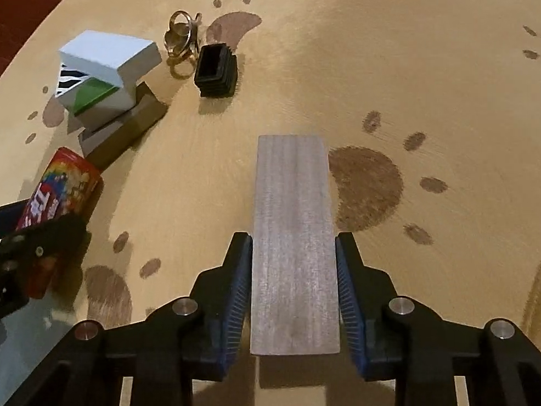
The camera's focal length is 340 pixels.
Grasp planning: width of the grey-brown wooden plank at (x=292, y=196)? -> Somewhere near 2.8 centimeters.
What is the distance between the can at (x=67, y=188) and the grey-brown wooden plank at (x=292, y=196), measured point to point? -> It's about 13.0 centimeters.
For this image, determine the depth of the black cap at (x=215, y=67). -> 18.8 centimeters.
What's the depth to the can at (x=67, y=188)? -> The depth is 15.7 centimeters.
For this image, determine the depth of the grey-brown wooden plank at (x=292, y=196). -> Roughly 12.4 centimeters.
